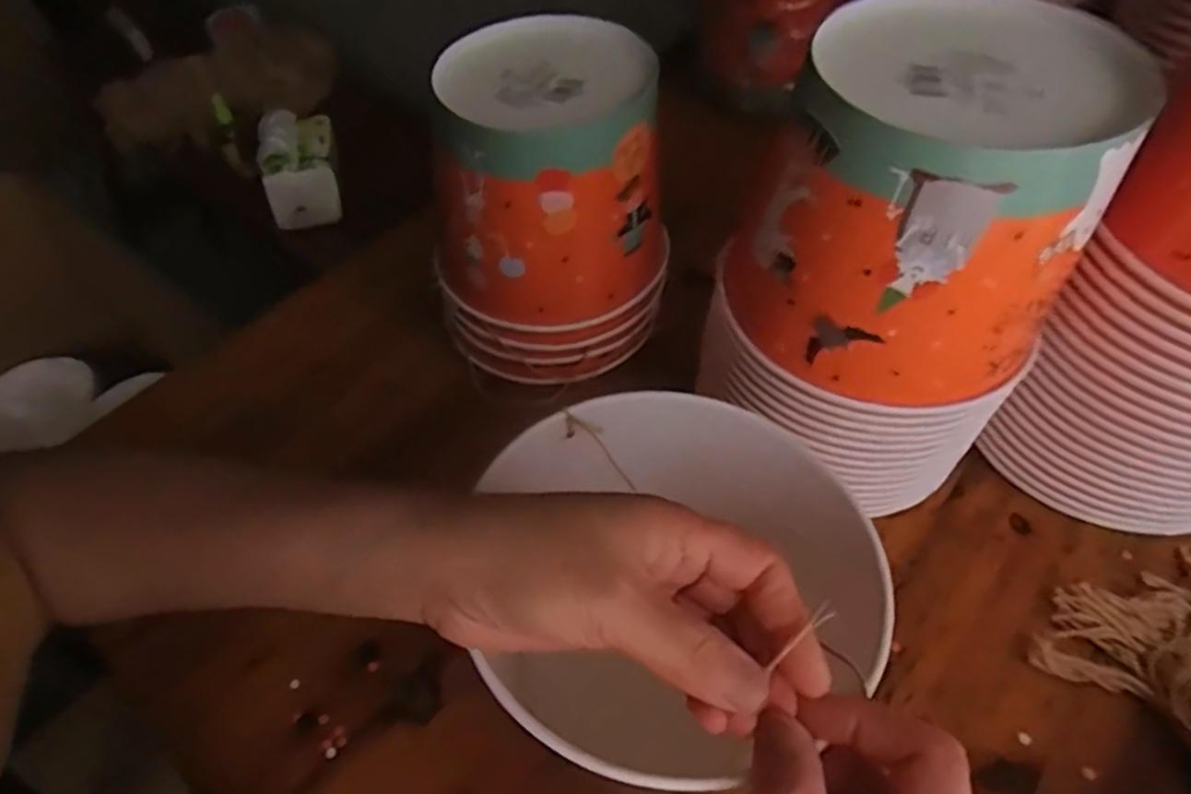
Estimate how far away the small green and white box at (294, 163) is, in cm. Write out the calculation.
Edges: (284, 109), (298, 230)
Real size ≈ 16.6 cm
Size in pixels = √((298 − 284)² + (230 − 109)²) = 122 px
Focal length ≈ 710 px
Depth = focal length × real size ÷ size in pixels = 710 × 16.6 ÷ 122 = 96.6 cm
